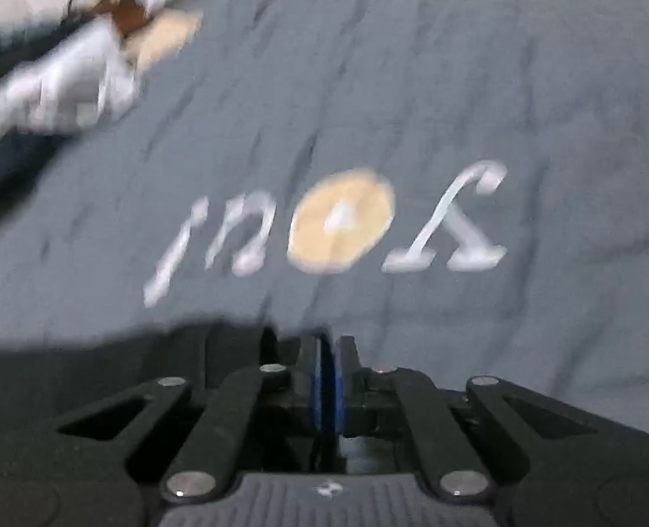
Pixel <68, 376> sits 23 cm from the camera.
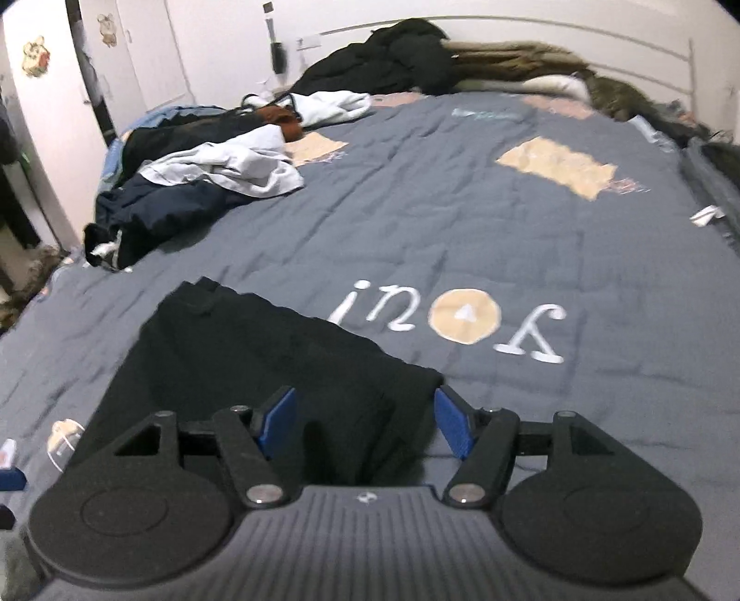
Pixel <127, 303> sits 36 cm from the camera.
